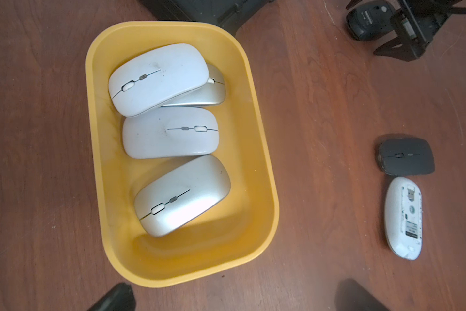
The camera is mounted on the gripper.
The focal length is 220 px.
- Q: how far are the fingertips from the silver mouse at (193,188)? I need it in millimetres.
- approx. 161 millimetres
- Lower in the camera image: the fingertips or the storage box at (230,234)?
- the fingertips
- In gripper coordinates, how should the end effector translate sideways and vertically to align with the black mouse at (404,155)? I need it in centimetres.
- right: 26.8 centimetres; down: 6.1 centimetres
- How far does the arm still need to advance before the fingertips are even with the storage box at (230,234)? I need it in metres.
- approx. 0.144 metres
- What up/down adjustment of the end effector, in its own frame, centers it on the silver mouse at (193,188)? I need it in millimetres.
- down: 47 millimetres
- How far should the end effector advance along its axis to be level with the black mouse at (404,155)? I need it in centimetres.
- approx. 25.7 centimetres
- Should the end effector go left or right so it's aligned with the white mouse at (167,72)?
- left
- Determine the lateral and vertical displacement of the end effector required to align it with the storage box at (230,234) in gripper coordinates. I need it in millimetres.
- left: 9 millimetres; down: 109 millimetres
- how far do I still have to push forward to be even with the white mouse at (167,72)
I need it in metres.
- approx. 0.192 metres
